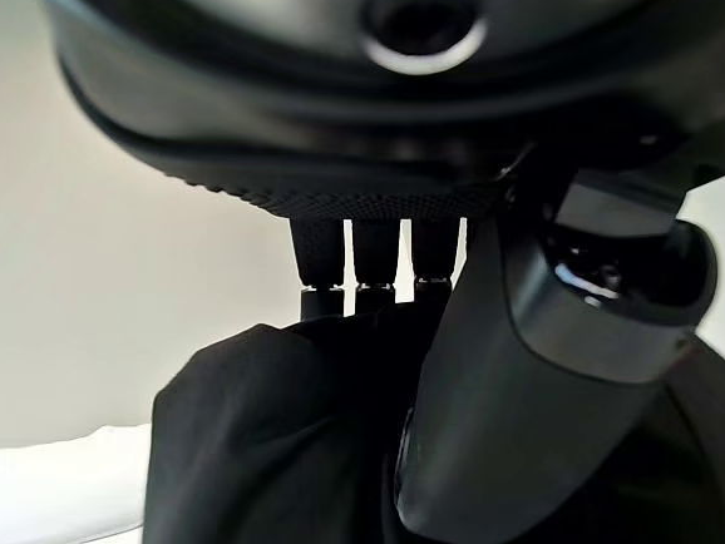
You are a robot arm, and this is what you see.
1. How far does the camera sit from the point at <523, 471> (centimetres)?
6.8 cm.
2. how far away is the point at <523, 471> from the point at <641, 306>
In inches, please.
1.5 in.
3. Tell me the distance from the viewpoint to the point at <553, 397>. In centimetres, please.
6.1 cm.
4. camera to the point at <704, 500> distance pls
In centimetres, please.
6.0 cm.
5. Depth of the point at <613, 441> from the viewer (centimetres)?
6.4 cm.
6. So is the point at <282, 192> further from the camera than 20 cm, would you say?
No.
